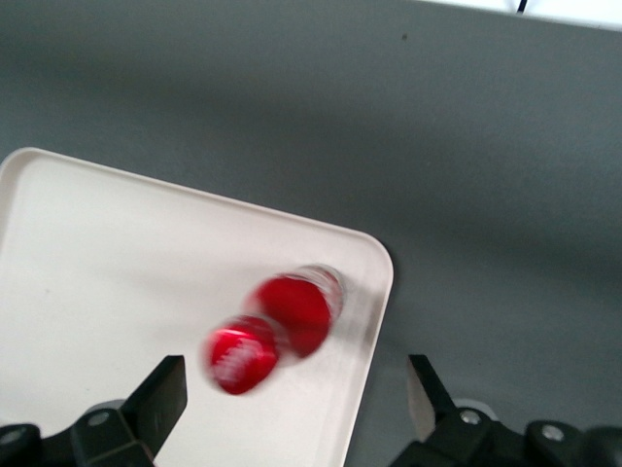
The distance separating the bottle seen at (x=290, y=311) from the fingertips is 6 centimeters.
